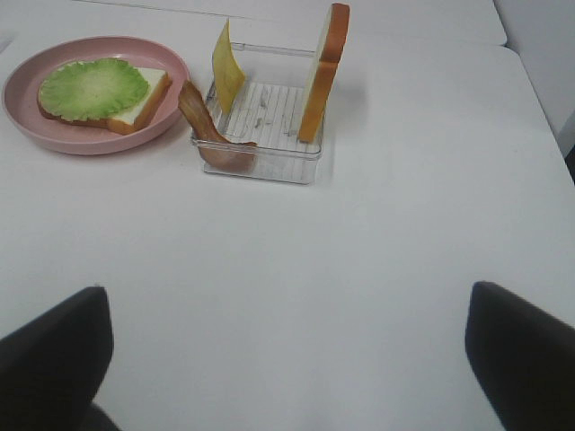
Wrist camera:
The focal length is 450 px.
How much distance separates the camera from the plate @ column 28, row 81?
roughly 21.1 inches
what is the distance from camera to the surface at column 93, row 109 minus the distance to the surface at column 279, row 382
roughly 6.0 inches
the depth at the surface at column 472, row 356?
roughly 4.7 inches
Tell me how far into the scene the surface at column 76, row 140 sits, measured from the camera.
roughly 19.4 inches
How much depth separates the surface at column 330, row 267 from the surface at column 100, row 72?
roughly 5.0 inches
